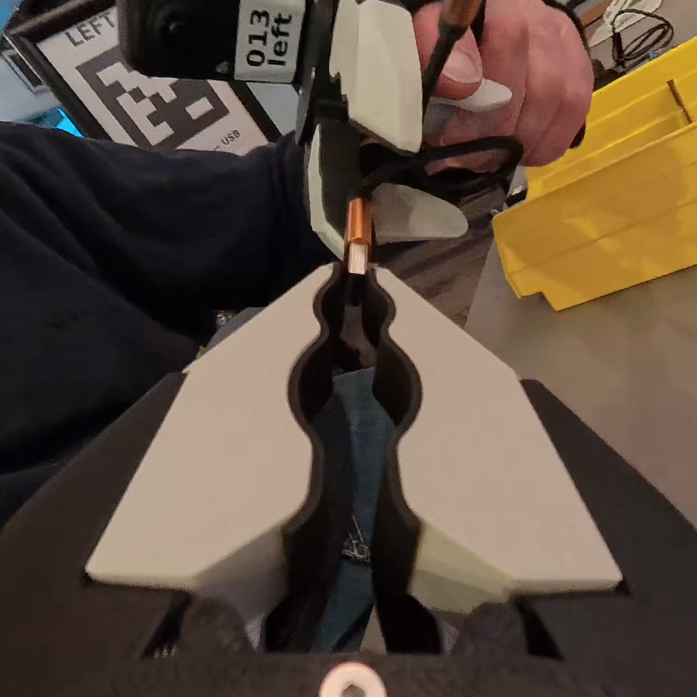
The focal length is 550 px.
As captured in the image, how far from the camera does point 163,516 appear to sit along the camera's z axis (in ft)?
0.235

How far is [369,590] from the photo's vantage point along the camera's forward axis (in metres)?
0.374

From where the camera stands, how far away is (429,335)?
105 mm

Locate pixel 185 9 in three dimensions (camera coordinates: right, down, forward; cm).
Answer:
(-6.6, -14.0, 21.9)

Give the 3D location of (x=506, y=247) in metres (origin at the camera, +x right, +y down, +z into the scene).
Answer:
(0.121, -0.079, 0.416)

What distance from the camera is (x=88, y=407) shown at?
0.344m

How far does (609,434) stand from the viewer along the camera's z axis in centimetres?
31.6

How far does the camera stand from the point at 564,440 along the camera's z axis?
0.083m

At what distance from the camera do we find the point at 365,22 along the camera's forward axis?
153 millimetres

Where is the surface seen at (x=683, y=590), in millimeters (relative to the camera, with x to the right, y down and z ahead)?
(39, 28, 64)

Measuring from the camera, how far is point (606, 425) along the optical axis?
12.68 inches

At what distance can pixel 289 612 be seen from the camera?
357mm
